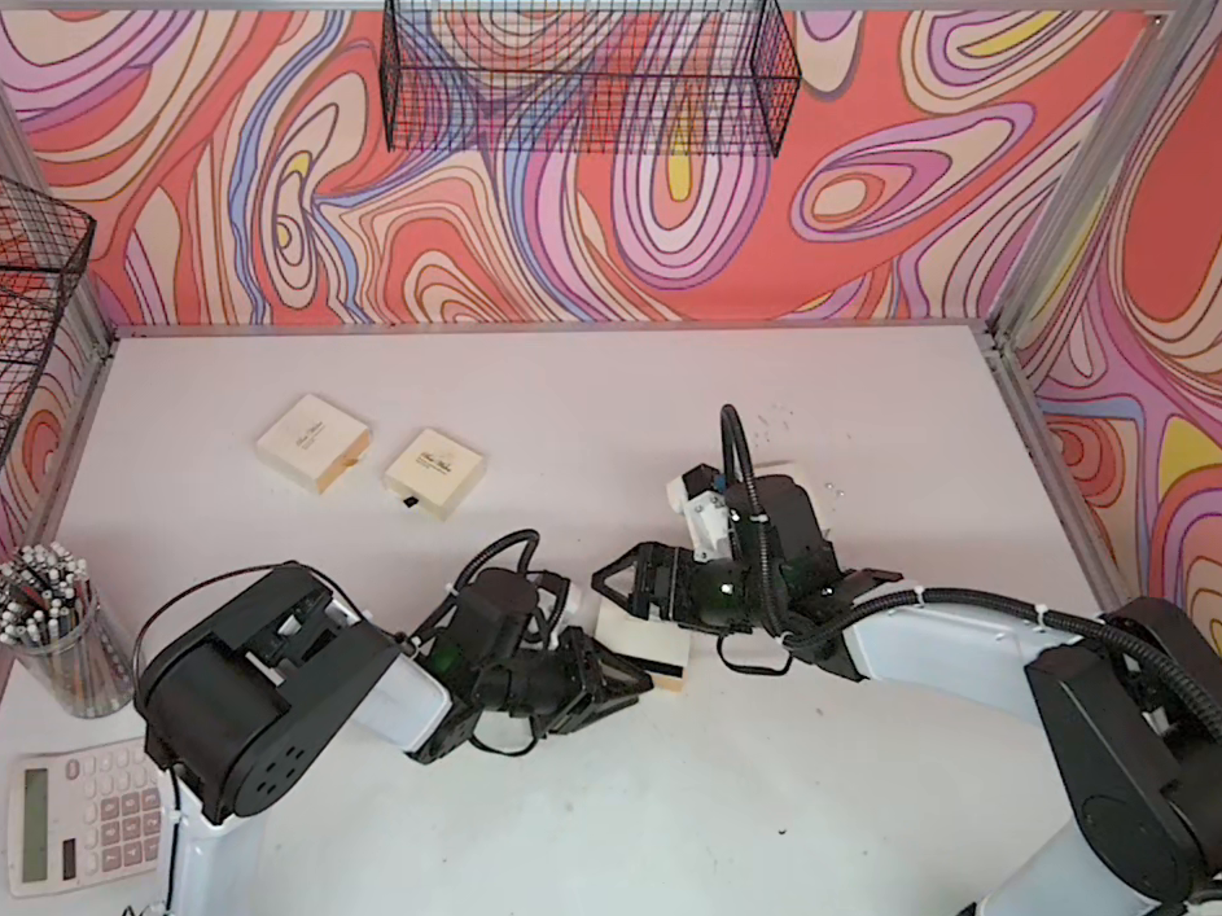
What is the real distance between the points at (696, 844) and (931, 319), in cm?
77.8
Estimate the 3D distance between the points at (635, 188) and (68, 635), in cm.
75.9
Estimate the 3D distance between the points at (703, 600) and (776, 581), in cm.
10.0
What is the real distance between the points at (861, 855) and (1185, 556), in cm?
45.6
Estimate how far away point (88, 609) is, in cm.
81.2
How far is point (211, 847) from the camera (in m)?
0.547
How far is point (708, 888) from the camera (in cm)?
81.9
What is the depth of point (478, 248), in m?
1.175
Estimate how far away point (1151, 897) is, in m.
0.477
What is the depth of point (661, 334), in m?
1.261
